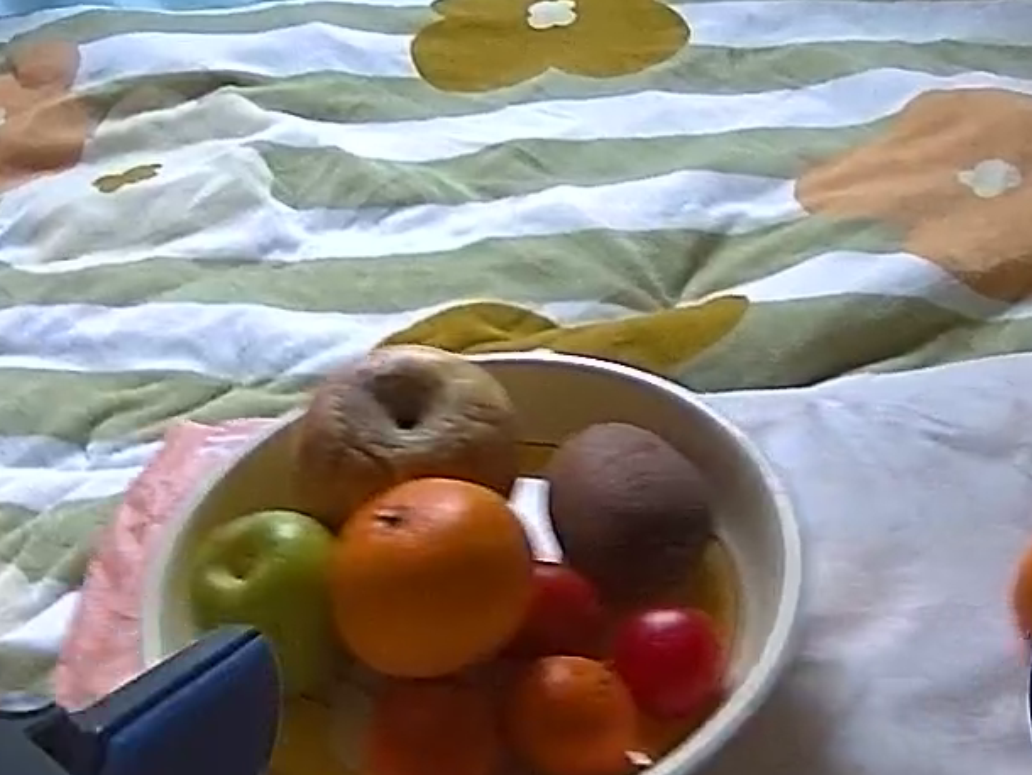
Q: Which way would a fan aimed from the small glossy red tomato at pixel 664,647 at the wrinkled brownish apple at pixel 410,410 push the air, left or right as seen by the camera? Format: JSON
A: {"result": "left"}
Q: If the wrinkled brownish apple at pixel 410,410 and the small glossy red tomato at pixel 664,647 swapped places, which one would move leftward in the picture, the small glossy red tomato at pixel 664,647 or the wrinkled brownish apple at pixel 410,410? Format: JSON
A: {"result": "the small glossy red tomato"}
